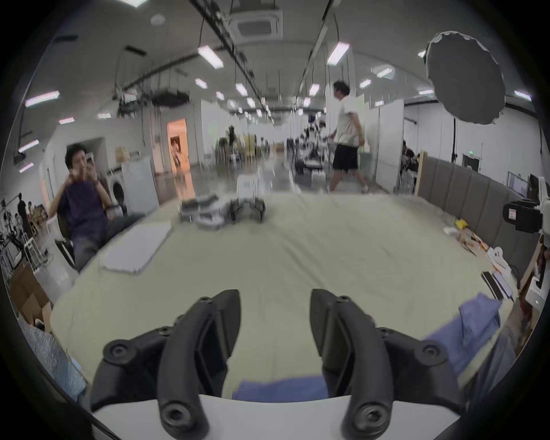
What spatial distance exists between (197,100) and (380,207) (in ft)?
24.35

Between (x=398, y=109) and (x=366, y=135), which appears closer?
(x=398, y=109)

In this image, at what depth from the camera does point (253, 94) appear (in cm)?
554.2

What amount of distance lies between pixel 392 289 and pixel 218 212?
724 mm

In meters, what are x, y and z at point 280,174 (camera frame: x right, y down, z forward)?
(0.137, -1.184, 4.090)

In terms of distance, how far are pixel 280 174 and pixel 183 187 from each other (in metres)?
2.49

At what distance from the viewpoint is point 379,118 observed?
2510 mm

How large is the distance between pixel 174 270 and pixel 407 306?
682mm

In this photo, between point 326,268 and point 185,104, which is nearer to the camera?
point 326,268

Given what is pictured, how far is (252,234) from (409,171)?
3.93 m

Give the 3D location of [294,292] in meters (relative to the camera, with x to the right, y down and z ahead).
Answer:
(0.048, 0.184, 0.386)

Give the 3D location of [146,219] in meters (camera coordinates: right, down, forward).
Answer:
(-0.780, -0.006, 0.782)

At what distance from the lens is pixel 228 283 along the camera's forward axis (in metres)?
0.41

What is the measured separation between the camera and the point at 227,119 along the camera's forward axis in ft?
19.20

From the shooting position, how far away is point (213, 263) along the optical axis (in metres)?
0.48

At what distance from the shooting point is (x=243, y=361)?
0.22m

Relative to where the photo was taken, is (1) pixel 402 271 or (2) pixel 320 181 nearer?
(1) pixel 402 271

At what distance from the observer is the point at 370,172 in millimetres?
3287

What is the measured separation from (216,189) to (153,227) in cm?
269.9

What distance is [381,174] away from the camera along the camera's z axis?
111.14 inches

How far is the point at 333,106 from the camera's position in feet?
14.70

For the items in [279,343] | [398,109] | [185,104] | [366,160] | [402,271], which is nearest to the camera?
[279,343]

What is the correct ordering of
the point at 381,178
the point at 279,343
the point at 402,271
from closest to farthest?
the point at 279,343 → the point at 402,271 → the point at 381,178
